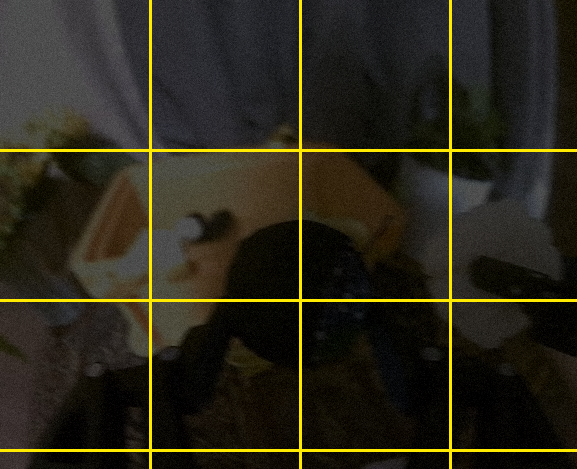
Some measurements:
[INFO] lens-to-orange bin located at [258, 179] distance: 35.2 cm
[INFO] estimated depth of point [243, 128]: 34.9 cm
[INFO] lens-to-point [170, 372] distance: 6.8 cm
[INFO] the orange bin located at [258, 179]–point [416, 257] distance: 25.9 cm
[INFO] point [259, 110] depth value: 34.9 cm
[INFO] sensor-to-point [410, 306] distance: 31.8 cm
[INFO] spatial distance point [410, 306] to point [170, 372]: 32.0 cm
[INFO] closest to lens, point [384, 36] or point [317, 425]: Point [317, 425]
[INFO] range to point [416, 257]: 38.2 cm
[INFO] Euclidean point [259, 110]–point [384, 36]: 22.5 cm
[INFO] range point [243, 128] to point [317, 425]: 36.6 cm
